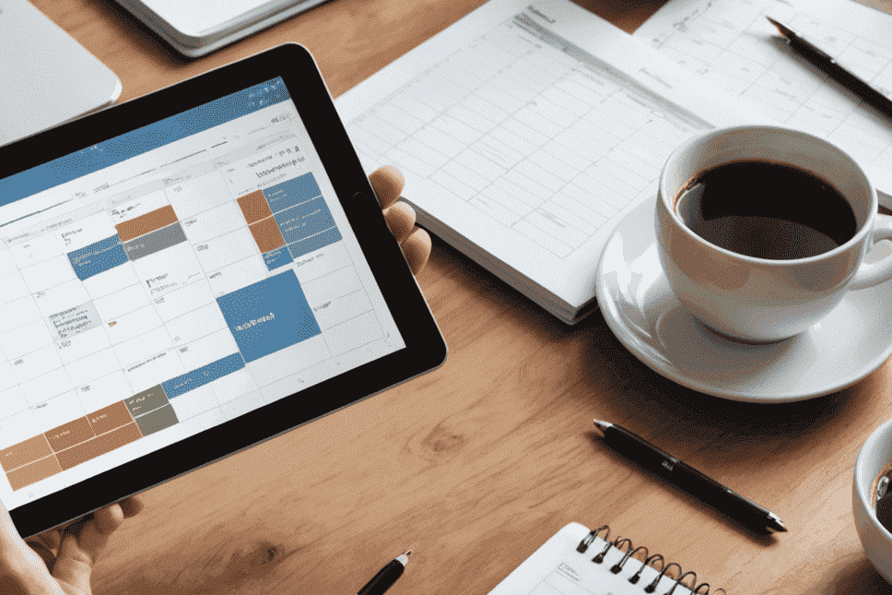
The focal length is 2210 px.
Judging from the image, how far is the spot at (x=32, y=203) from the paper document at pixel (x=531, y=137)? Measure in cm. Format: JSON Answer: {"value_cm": 29.4}
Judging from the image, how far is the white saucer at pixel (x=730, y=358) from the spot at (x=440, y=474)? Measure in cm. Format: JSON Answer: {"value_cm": 14.5}
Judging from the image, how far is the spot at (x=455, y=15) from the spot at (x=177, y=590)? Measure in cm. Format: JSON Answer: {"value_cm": 39.1}
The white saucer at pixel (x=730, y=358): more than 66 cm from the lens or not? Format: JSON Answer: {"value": true}
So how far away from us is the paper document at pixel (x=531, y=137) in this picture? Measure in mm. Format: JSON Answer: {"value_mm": 1106}
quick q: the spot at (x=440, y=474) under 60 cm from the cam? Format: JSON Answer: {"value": false}
